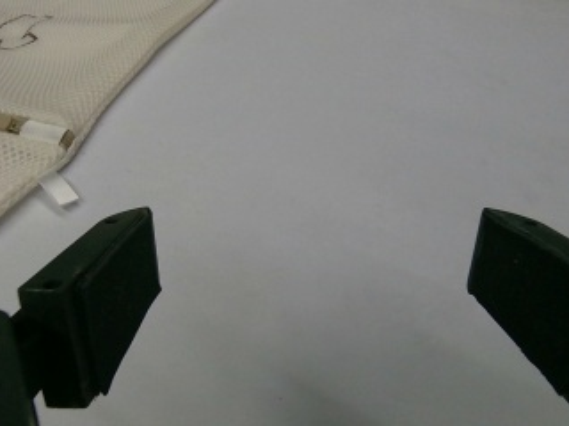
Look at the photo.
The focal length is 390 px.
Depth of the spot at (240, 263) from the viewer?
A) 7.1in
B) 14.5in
A
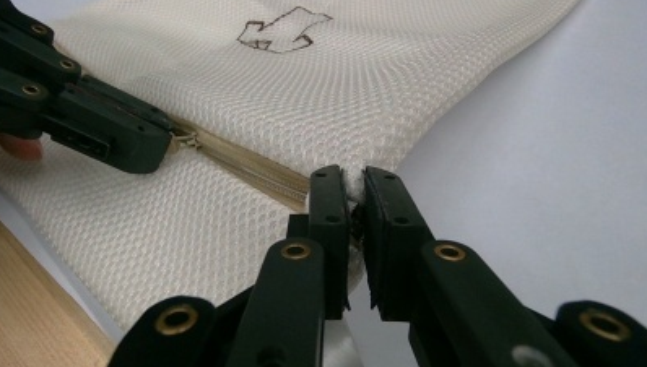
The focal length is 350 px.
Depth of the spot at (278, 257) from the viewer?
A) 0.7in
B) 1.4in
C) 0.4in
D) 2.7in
D
